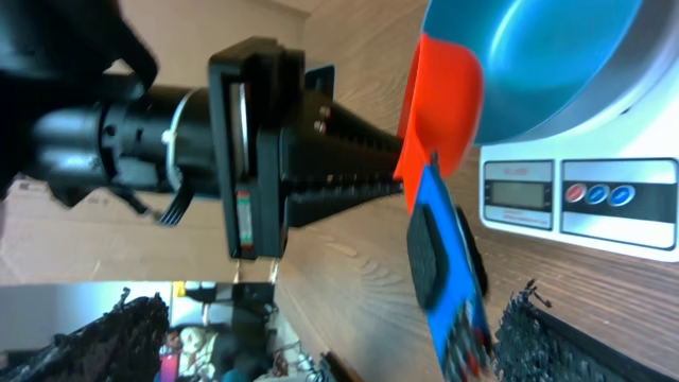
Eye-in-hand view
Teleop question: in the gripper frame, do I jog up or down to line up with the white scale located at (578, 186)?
down
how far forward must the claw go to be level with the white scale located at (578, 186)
6.1 in
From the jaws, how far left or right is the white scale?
6.9 in to the right
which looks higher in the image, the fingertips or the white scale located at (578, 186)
the white scale located at (578, 186)
